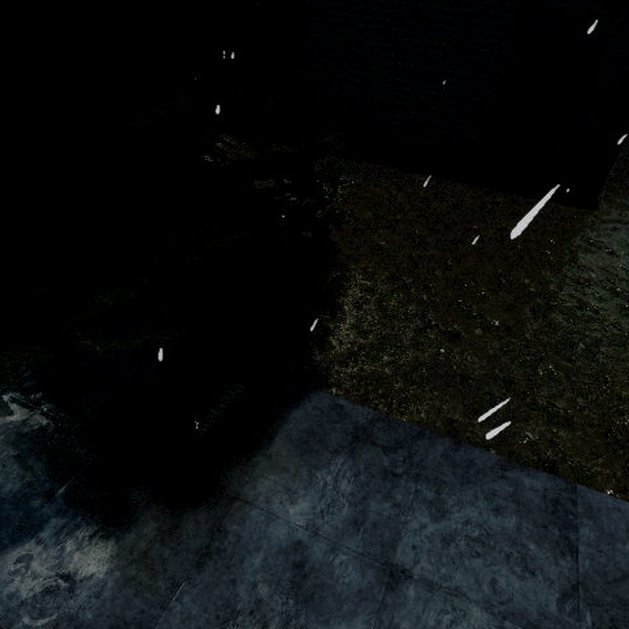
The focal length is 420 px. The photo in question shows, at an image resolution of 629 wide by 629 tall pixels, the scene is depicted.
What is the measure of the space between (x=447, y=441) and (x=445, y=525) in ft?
2.51

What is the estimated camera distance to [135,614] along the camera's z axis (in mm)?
2640

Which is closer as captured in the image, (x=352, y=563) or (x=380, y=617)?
(x=380, y=617)

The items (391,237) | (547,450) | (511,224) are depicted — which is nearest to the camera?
(547,450)

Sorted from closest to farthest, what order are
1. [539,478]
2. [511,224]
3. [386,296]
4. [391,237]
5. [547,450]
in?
[539,478] < [547,450] < [386,296] < [391,237] < [511,224]

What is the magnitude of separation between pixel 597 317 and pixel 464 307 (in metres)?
1.77

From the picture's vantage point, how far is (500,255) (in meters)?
6.37

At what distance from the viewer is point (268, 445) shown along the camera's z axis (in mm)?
3574

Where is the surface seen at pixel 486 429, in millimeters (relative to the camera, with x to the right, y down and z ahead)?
(1677, 1117, 3858)

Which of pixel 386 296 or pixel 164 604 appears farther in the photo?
pixel 386 296

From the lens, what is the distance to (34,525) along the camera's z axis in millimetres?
3078

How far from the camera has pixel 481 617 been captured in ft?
8.41

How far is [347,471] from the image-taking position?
338cm

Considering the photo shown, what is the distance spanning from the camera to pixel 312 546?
293 centimetres

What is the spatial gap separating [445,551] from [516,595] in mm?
522

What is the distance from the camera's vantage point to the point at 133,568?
285 cm

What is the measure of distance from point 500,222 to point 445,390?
432 centimetres

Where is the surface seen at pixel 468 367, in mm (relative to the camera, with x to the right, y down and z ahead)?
(1734, 593, 4497)

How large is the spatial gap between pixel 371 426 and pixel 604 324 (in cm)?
366

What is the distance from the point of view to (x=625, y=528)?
2.98m

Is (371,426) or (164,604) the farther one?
(371,426)

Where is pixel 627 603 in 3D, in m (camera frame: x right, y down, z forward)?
(2.14, 1.98, 2.60)

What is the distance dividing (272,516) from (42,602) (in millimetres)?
1481
